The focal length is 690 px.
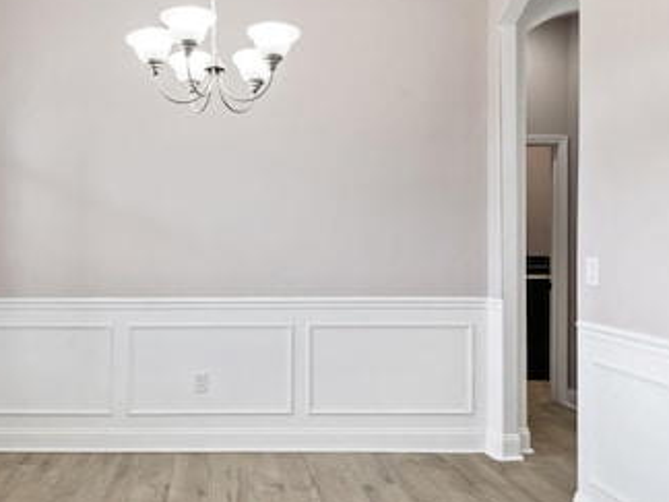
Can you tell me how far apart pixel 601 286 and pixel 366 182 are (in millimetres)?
1419

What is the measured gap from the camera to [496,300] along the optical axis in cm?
414

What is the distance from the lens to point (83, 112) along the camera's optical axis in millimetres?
3757

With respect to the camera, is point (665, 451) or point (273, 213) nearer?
point (665, 451)

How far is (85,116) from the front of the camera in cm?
376

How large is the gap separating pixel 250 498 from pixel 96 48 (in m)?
2.57

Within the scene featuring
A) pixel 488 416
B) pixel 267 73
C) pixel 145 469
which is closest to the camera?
pixel 267 73

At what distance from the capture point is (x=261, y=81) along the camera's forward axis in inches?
102

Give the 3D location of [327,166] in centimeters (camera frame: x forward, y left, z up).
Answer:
(403, 6, 49)

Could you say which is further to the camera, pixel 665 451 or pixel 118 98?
pixel 118 98

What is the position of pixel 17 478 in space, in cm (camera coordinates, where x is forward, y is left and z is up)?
(330, 162, -117)

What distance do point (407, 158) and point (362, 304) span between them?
2.91ft

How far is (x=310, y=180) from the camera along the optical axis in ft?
13.2

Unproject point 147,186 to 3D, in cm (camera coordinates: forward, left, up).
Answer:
(384, 108, 37)

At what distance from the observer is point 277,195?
13.1 ft

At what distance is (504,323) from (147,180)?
2164mm

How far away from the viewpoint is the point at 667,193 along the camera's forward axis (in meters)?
2.72

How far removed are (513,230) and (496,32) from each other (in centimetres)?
112

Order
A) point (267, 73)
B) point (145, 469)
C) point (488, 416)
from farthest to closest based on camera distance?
point (488, 416), point (145, 469), point (267, 73)

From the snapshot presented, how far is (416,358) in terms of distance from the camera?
4.16 m

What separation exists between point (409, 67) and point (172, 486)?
2651mm

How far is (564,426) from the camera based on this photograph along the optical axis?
4.84 meters
